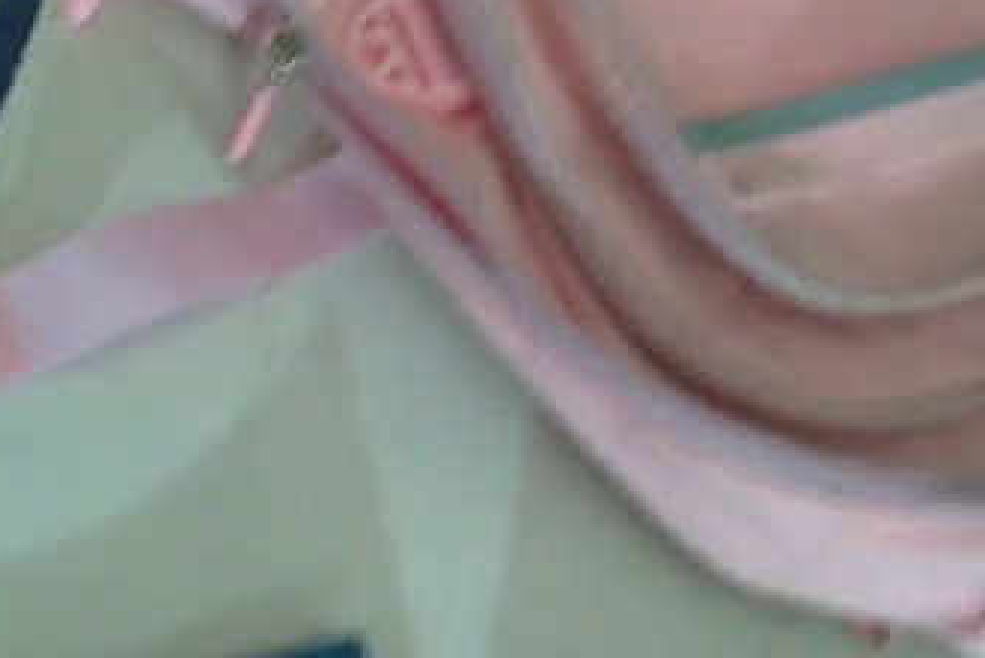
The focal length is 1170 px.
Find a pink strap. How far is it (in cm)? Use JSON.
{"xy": [126, 278], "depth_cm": 28.6}
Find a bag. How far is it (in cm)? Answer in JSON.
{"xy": [807, 10], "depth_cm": 30.8}
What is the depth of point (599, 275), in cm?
27.7
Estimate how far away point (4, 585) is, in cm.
25.9
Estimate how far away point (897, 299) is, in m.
0.282
